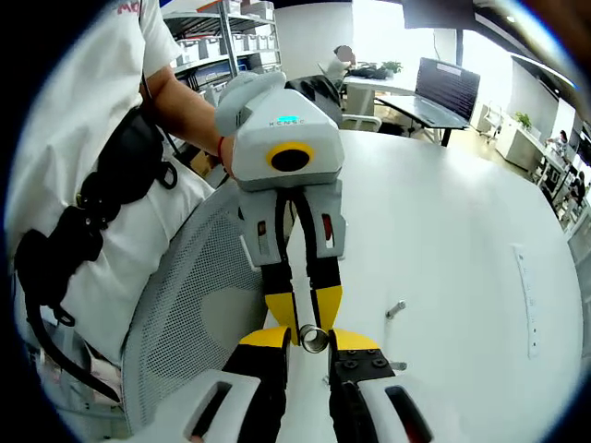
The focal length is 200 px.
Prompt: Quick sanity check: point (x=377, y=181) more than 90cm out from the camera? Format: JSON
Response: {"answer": false}

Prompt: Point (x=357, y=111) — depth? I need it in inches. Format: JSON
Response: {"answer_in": 68.1}

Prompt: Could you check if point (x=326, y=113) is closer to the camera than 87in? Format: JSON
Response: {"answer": true}

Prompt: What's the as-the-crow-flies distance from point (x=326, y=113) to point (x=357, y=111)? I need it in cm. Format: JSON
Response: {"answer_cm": 102.4}

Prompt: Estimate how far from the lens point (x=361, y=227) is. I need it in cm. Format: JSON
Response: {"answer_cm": 37.0}

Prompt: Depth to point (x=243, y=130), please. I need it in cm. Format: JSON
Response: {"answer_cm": 9.0}

